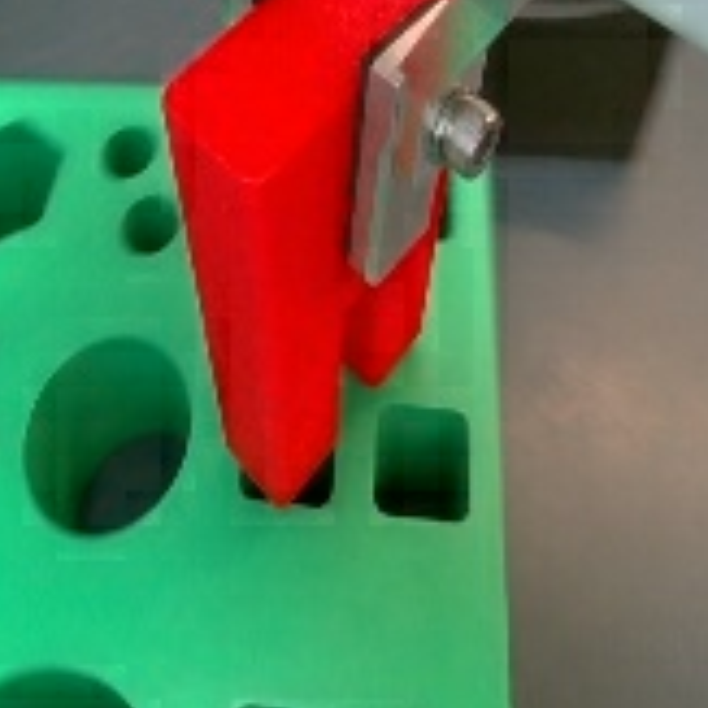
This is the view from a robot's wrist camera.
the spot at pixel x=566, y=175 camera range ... 32 centimeters.
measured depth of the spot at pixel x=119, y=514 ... 25 centimeters.
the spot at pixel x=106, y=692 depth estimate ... 18 centimeters.
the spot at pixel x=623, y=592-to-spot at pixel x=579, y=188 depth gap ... 8 centimeters.
